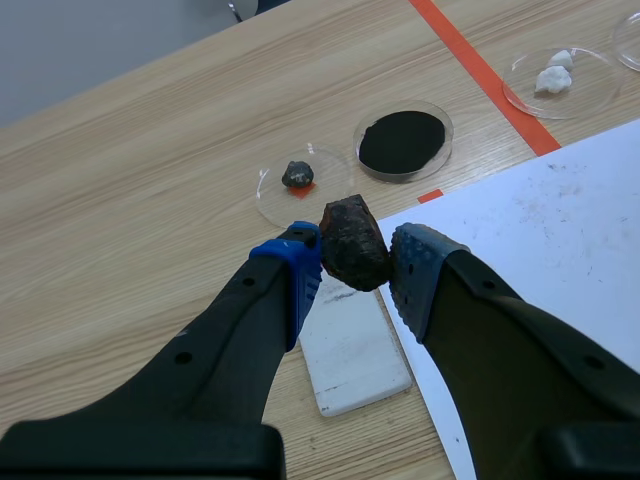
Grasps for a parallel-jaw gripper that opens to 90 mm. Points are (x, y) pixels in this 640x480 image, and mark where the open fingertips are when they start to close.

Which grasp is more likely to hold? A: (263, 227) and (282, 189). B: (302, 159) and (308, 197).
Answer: B

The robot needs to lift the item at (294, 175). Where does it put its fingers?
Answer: [[285, 204], [311, 155]]

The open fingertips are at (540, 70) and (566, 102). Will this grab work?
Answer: Yes

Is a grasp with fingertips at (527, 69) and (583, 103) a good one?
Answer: Yes

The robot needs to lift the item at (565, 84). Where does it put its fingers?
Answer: [[524, 76], [583, 96]]

